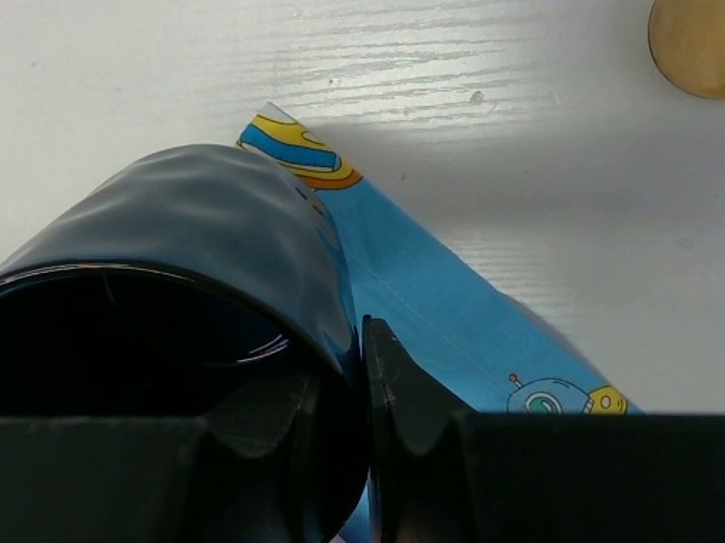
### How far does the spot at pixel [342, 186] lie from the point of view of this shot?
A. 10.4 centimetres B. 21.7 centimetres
B

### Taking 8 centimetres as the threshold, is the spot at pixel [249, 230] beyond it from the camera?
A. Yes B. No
A

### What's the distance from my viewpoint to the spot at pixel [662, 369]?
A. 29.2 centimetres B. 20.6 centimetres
B

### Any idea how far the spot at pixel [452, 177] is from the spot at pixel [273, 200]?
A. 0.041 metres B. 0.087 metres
B

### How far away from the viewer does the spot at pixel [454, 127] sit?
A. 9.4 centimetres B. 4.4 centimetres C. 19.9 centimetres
C

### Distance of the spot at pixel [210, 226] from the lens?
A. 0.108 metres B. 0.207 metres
A

